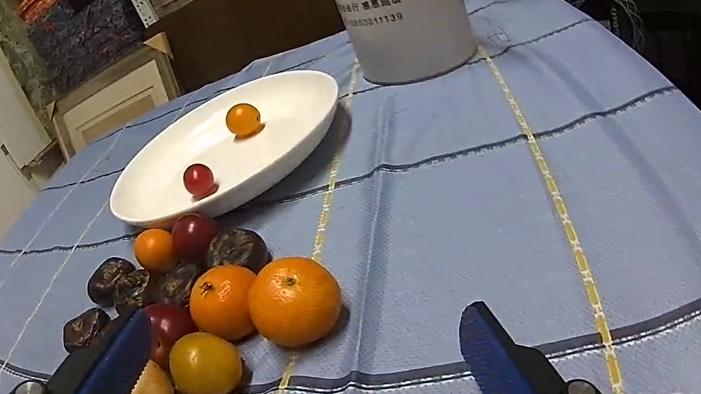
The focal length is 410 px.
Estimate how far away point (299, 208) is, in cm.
30.5
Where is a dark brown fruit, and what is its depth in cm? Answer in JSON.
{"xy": [84, 330], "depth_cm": 25.1}
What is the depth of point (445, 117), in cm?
32.3
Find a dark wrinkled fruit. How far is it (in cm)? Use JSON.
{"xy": [240, 248], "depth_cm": 25.8}
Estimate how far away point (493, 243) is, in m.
0.203
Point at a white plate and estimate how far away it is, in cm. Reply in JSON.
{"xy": [296, 103], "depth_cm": 43.6}
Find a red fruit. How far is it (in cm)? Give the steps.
Pixel: (193, 233)
Opposite edges: (179, 258), (202, 215)
Apparent size = sqrt((202 - 179)**2 + (258 - 215)**2) = 49 px
Actual size ~ 3.5 cm
Distance = focal length * actual size / apparent size = 410 * 3.5 / 49 = 29.3 cm
